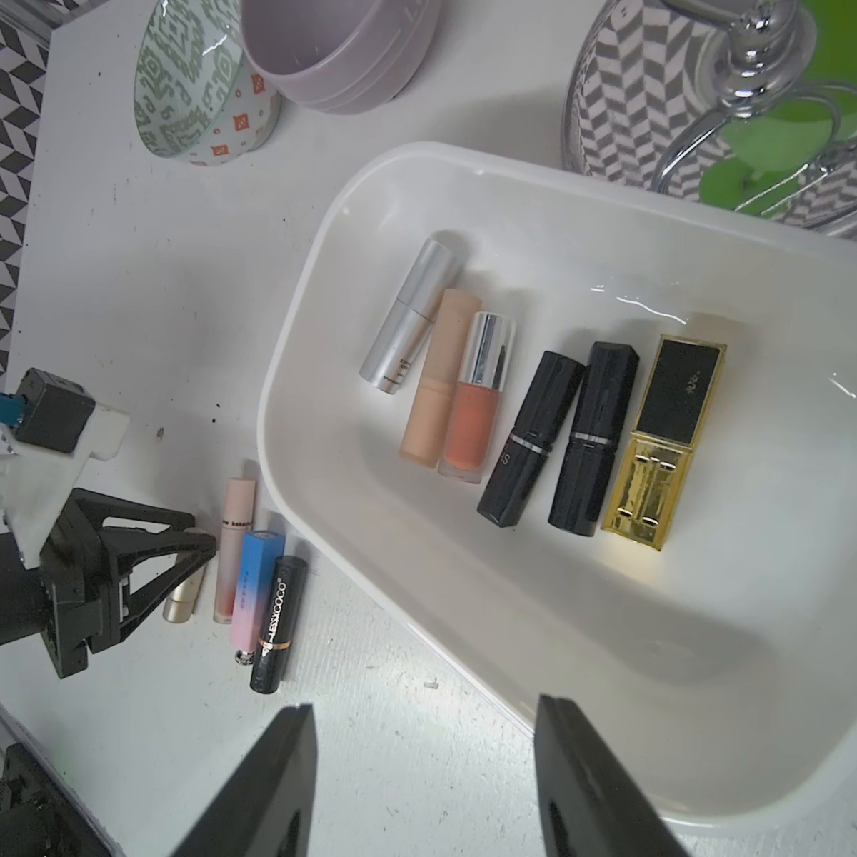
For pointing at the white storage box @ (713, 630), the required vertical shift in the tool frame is down.
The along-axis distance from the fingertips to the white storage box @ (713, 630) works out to 0.077 metres.
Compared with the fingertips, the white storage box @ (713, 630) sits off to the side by 0.119 metres right.
